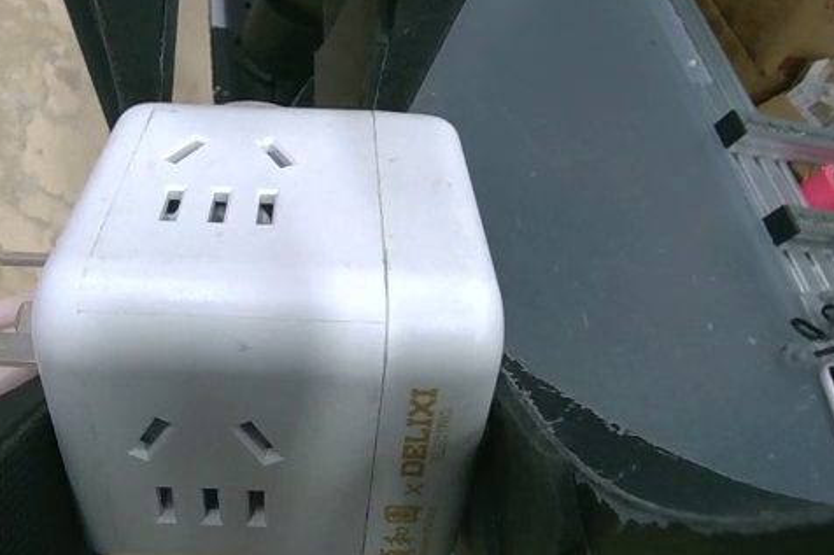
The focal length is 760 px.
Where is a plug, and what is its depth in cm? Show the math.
Position in the image: (268, 305)
Edges: (32, 324), (501, 346)
Size in the image = √((501 - 32)² + (346 - 324)²) = 470 px
True size ≈ 5.5 cm
Distance = focal length · true size / size in the image = 760 · 5.5 / 470 = 8.9 cm
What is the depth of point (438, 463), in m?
0.10
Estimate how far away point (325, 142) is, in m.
0.12
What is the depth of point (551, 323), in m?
0.52
